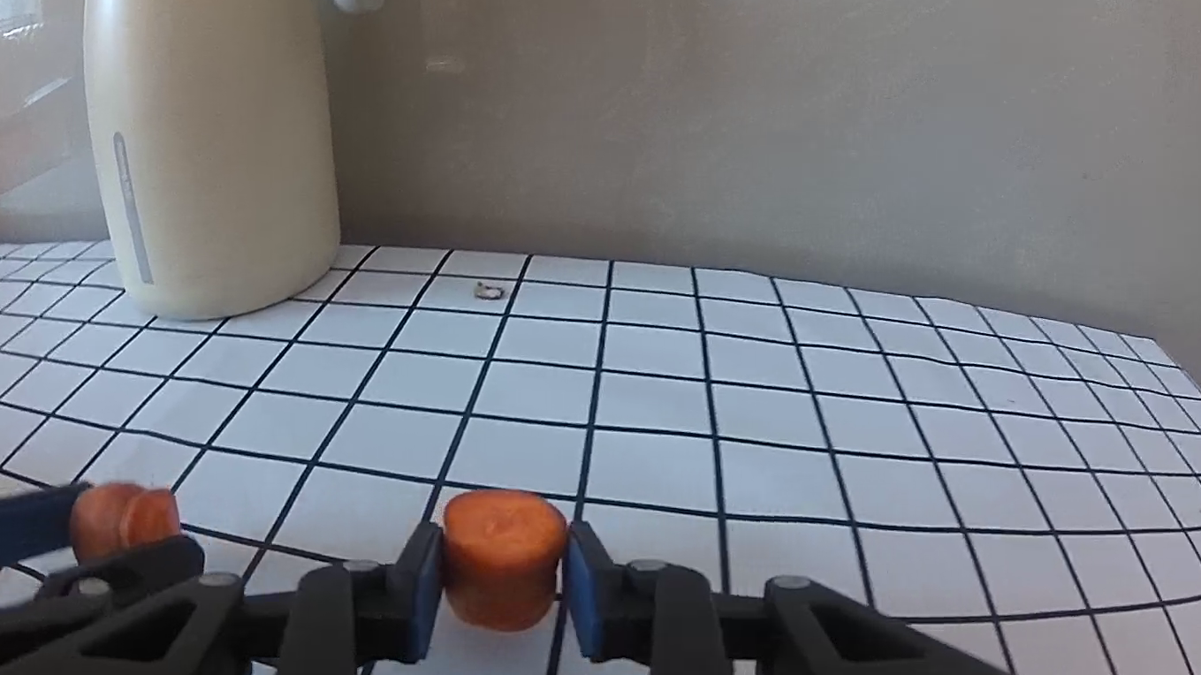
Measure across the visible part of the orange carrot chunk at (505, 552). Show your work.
Physical span: about 3.1 cm
Opposite edges: (505, 490), (505, 631)
Apparent span = 631 - 490 = 141 px
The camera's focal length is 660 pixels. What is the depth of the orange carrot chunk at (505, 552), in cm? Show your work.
Depth = focal length * physical span / apparent span = 660 * 3.1 / 141 = 14.5 cm
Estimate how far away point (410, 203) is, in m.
0.403
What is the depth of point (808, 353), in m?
0.291
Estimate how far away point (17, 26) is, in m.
0.371
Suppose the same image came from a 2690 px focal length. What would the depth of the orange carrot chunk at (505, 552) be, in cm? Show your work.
Depth = focal length * physical span / apparent span = 2690 * 3.1 / 141 = 59.1 cm
